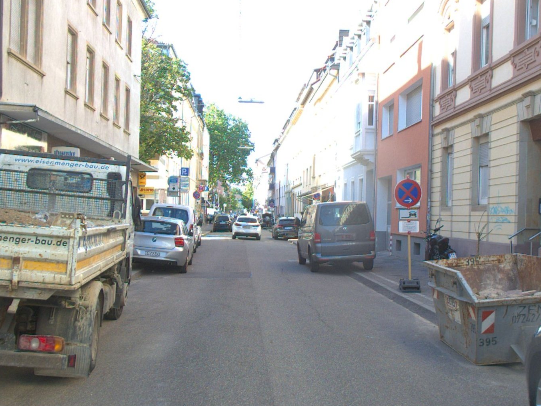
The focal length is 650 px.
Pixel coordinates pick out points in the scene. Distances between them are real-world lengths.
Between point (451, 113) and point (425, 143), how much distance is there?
279cm

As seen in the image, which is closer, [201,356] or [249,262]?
[201,356]

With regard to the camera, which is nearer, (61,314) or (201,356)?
(61,314)

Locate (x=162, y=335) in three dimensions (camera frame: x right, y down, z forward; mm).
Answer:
(-1407, 1645, 8411)

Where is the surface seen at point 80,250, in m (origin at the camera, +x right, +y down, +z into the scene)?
(-1.40, 0.34, 4.77)

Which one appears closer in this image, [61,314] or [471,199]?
[61,314]

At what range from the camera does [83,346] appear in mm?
5868

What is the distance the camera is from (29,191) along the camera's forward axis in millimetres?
9035

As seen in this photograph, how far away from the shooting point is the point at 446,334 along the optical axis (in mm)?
8697

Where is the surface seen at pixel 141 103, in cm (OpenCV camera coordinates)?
(-770, -568, 3878)

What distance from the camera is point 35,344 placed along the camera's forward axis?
5062 millimetres

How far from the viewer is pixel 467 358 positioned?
7.50 m

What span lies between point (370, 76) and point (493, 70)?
13.6 m

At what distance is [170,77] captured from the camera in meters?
43.5

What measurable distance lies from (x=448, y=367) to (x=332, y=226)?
1140 cm

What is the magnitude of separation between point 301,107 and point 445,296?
186 feet

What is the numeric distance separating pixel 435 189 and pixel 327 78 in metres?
24.9

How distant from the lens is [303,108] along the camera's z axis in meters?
63.7

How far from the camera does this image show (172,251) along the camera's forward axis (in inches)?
666

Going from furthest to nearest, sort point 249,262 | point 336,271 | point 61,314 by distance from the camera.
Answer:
point 249,262, point 336,271, point 61,314

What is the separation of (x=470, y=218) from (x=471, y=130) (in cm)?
225

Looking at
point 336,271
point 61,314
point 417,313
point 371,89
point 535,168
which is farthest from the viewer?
point 371,89

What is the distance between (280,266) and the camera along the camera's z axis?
67.1 feet
